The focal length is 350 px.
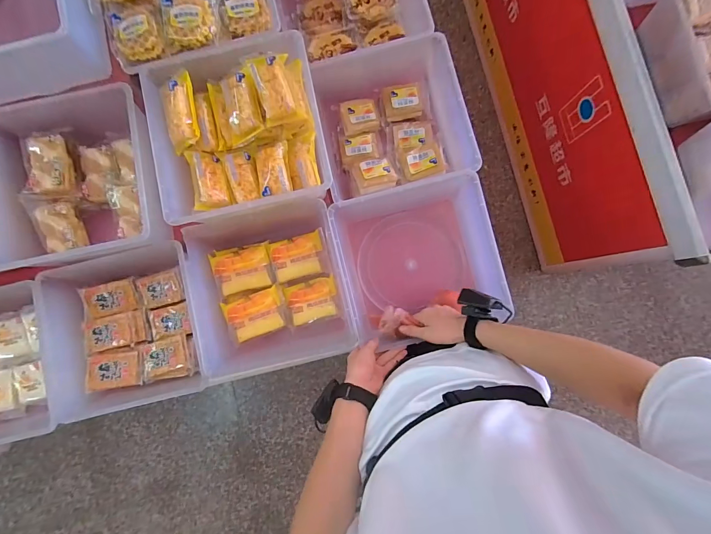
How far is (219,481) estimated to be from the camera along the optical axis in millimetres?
1438

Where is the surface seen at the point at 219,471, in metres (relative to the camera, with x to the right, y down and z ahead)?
(-0.561, 0.841, 1.439)

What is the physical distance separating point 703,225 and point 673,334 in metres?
0.915

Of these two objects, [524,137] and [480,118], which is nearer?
[524,137]

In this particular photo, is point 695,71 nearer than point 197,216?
No

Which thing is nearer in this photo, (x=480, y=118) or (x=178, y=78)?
(x=178, y=78)

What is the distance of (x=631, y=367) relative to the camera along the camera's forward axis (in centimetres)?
40.4

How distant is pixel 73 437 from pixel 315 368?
1.047 metres

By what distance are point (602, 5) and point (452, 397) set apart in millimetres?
1067

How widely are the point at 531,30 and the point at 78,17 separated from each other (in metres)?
1.280

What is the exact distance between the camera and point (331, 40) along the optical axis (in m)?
0.789

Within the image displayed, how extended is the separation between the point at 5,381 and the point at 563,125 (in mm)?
1645

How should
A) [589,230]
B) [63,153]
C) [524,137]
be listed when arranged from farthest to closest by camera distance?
1. [524,137]
2. [589,230]
3. [63,153]

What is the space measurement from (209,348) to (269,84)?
50.6 cm

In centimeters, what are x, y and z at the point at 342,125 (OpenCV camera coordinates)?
(-2.9, -32.3, 80.2)

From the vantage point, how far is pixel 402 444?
1.338 ft

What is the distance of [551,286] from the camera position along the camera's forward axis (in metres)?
1.470

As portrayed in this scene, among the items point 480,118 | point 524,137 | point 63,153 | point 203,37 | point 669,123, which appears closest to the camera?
point 203,37

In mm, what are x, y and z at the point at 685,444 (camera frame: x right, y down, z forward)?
(237, 127, 251)

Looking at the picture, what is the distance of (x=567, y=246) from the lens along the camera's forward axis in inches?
50.12

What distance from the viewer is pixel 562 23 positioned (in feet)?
3.441

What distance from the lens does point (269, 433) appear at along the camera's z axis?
1.451 m

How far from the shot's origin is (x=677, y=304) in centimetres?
141.9
